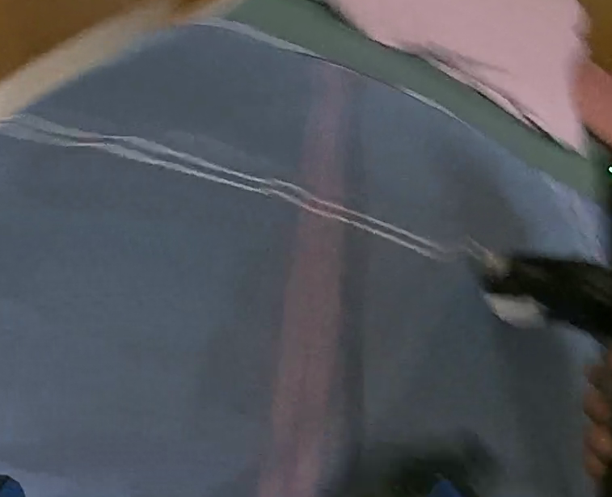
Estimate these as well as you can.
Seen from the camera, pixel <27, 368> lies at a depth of 7.4 in.
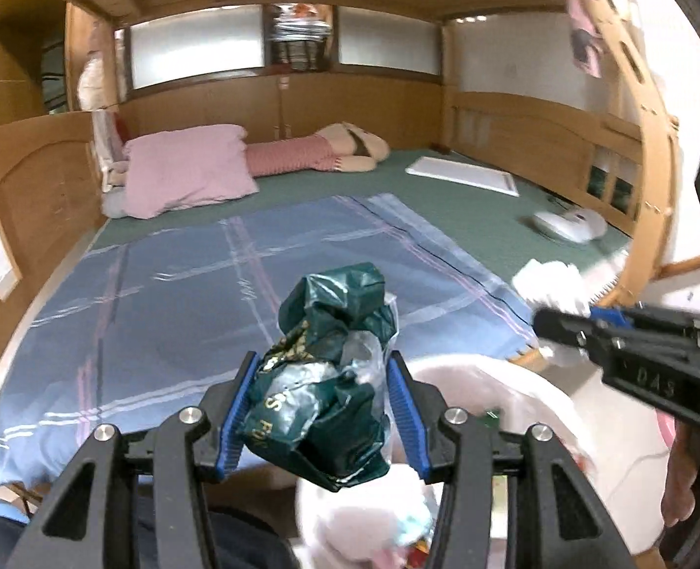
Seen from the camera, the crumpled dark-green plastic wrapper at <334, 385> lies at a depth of 3.7 in.
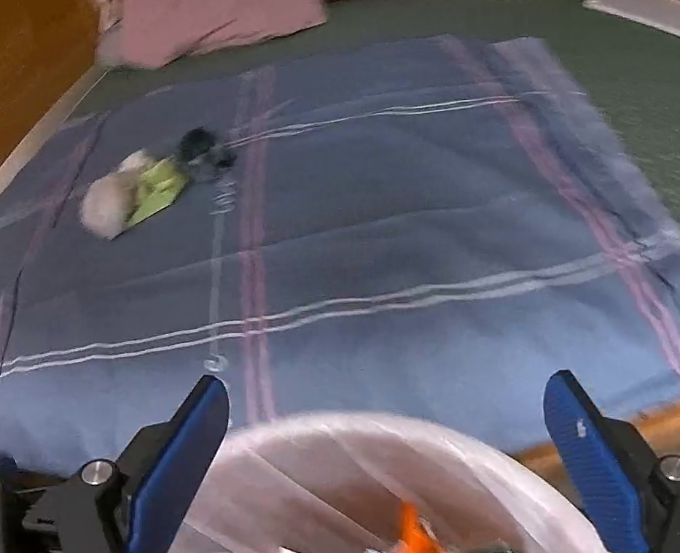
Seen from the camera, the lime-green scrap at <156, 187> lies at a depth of 19.7 in.
